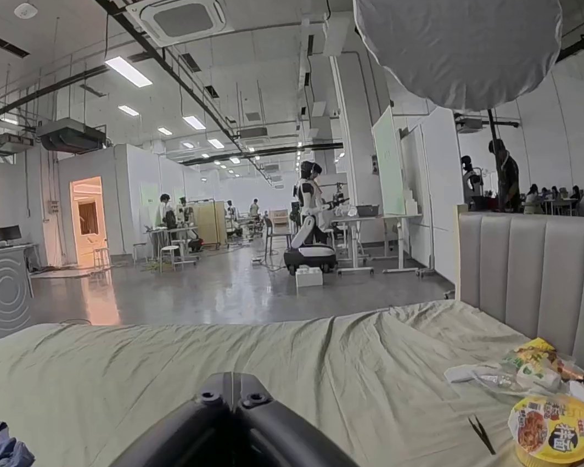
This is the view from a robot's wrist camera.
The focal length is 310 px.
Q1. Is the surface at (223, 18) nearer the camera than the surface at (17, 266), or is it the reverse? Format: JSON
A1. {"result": "surface at (17, 266)"}

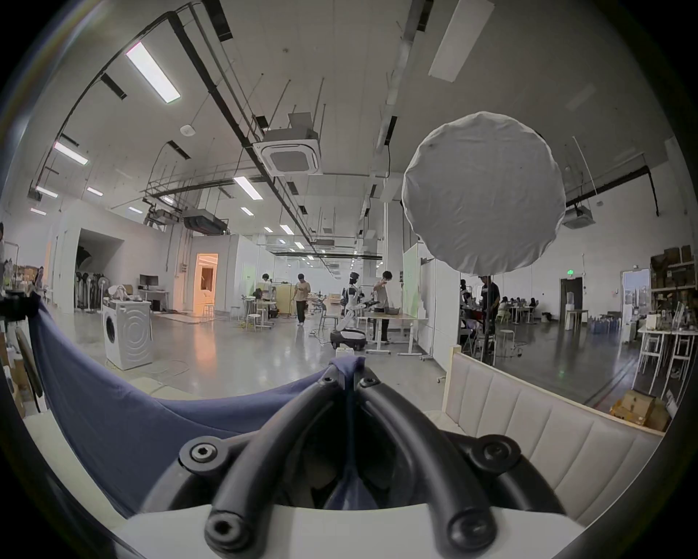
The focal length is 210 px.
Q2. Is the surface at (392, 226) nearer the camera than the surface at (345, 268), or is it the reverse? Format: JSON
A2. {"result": "surface at (392, 226)"}

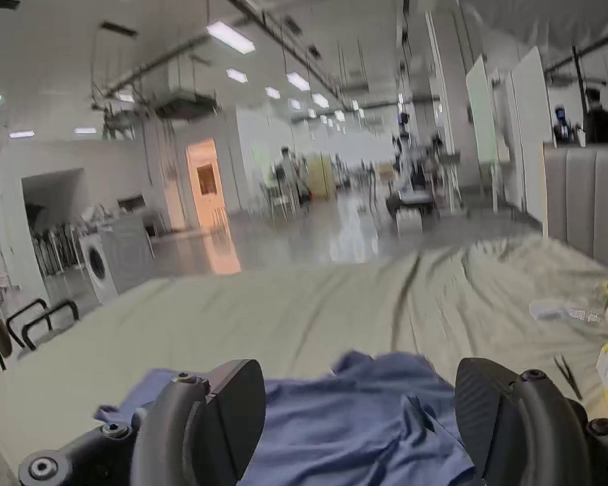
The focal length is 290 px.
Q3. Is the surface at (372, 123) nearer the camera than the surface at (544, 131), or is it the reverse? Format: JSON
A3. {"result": "surface at (544, 131)"}

